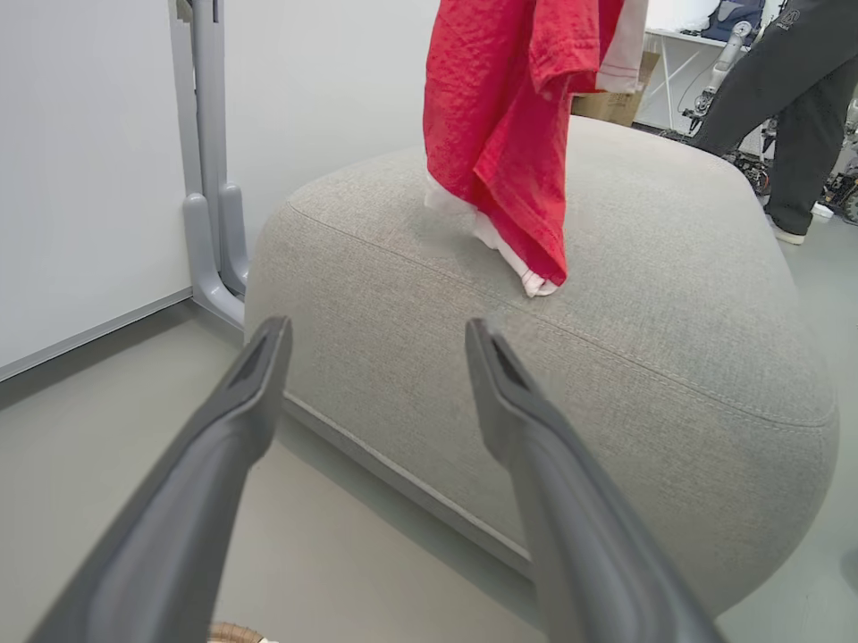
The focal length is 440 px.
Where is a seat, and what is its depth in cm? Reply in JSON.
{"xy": [642, 339], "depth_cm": 32.3}
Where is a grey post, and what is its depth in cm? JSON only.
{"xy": [214, 178], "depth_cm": 68.2}
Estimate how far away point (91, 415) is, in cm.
57.9
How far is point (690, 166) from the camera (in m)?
0.745
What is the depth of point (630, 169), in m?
0.639
